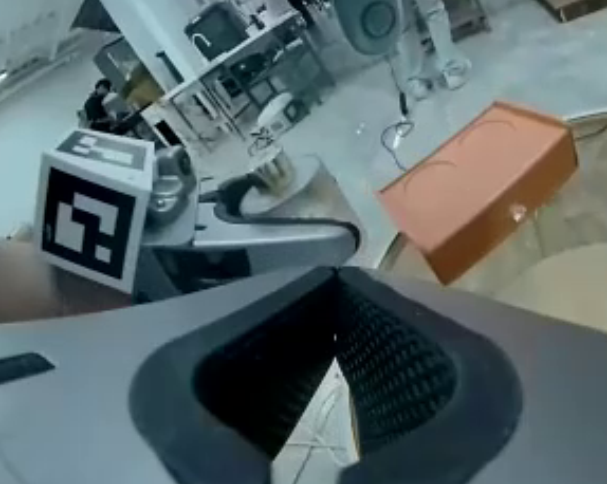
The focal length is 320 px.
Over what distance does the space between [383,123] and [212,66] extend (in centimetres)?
195.3

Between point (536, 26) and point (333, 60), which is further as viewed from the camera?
point (333, 60)

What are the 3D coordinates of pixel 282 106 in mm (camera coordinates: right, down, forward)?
(-193, -1096, 2478)

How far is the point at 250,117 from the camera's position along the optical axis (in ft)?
10.512

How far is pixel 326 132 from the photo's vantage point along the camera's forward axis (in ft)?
6.828

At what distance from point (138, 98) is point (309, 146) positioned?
3449 millimetres

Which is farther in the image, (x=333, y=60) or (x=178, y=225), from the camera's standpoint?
(x=333, y=60)

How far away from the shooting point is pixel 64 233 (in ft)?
0.465

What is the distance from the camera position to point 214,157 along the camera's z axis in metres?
3.229

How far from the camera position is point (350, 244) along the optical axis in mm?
178

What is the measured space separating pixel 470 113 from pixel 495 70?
0.363 m

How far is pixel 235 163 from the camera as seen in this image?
270.1cm

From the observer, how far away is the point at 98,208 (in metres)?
0.139

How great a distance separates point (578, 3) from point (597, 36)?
0.332 meters

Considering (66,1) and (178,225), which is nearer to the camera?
(178,225)

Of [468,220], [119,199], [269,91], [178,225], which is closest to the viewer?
[119,199]

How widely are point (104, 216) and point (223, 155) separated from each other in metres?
3.162

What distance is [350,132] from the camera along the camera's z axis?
188.4 cm

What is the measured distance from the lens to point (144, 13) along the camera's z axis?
2840 mm

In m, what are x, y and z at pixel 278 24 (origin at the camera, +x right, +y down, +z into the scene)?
(-0.246, -1.718, 2.160)

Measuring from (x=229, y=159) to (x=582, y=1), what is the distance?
9.729ft

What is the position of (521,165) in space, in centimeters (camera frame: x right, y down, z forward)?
(26.9, -7.6, 33.9)

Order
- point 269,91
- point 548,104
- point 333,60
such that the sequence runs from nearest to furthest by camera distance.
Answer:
point 548,104
point 333,60
point 269,91
